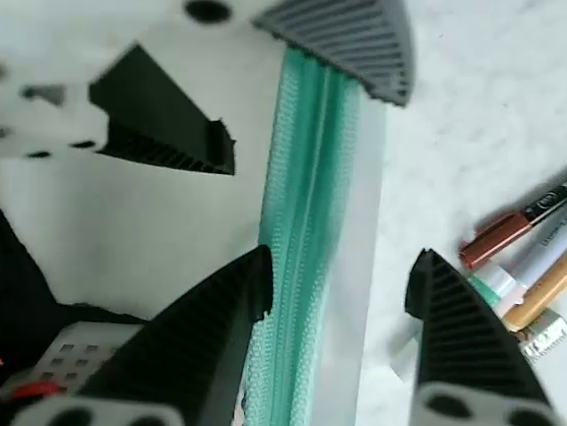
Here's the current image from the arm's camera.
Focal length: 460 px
Quick one: the point at (171, 93) nearer the lens than the point at (473, 241)? Yes or no?
=> yes
Would the point at (523, 53) be more than 20 inches from the camera in this shot? Yes or no?
=> no
How much more remote from the camera is the point at (57, 293) than the point at (527, 372) (inches)? Roughly is fine. Spell it out.
=> six inches
The point at (418, 421) — depth (inches)? Roughly is fine. Spell it out.
=> three inches
